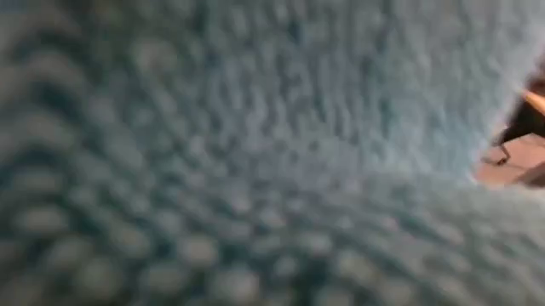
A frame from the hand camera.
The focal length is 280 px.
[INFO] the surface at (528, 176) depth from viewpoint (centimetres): 172.3
